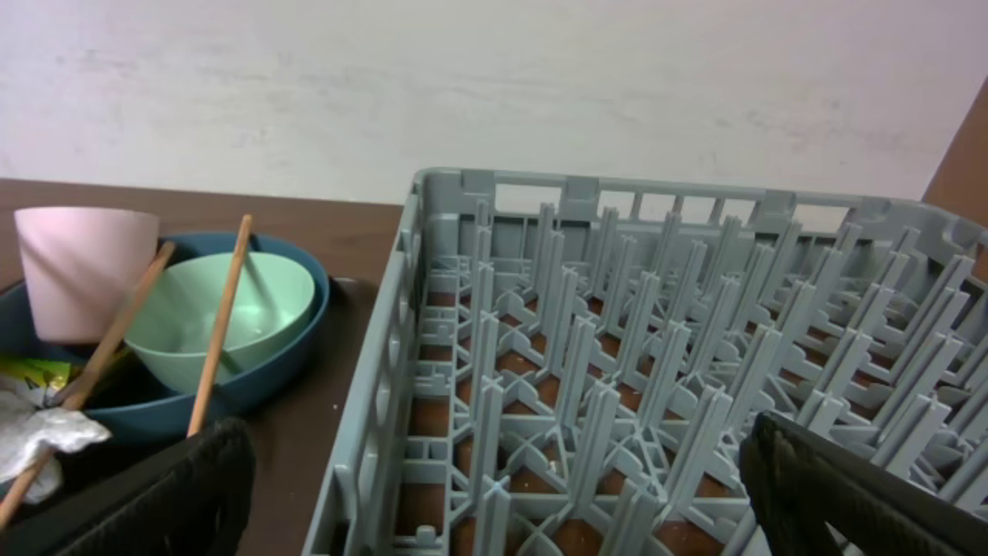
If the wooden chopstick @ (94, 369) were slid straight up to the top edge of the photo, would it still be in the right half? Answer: no
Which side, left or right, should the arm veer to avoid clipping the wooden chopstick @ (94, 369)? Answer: right
